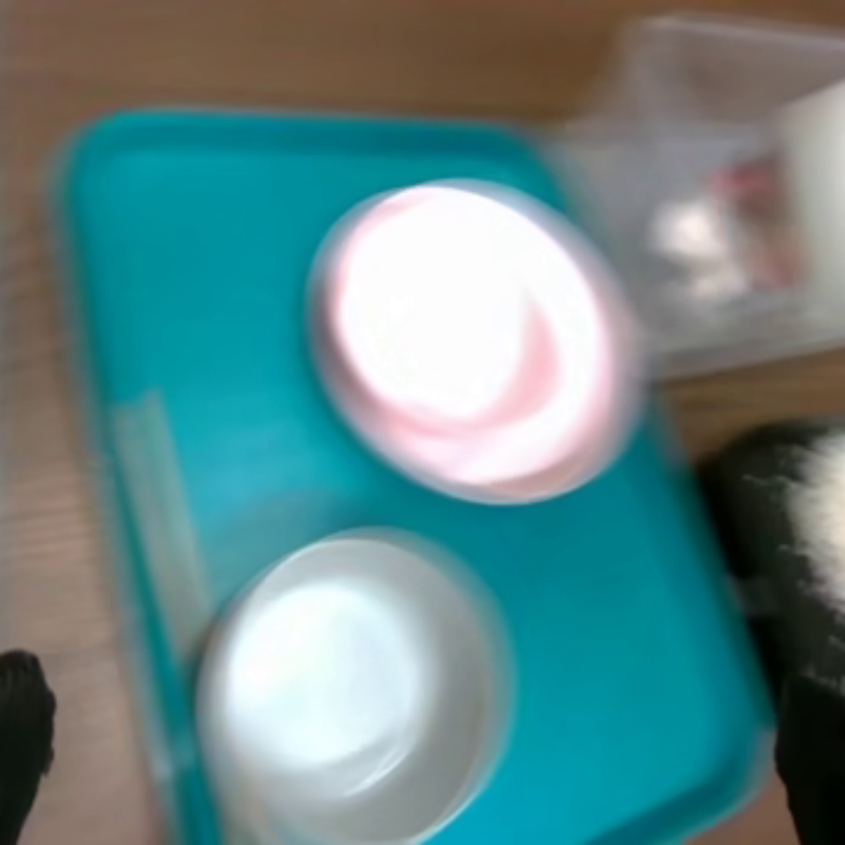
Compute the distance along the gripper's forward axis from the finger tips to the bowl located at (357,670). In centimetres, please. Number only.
18.9

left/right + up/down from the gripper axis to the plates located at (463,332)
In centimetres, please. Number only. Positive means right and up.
+2.5, -6.9

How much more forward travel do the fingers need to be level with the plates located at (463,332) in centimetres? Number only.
33.5

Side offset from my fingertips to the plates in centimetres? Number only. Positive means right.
+2.5

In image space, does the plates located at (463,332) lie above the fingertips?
yes

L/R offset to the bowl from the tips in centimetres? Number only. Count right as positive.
-2.7

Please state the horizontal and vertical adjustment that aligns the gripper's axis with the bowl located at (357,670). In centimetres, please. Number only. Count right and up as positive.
-2.7, -17.8

